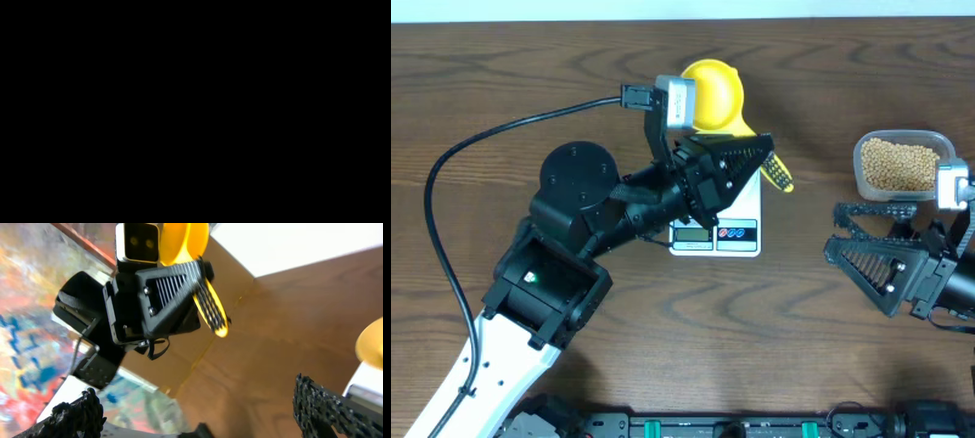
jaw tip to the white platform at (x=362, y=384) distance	0.421 meters
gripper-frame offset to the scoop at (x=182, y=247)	0.007 meters left / 0.066 meters up / 0.108 meters forward
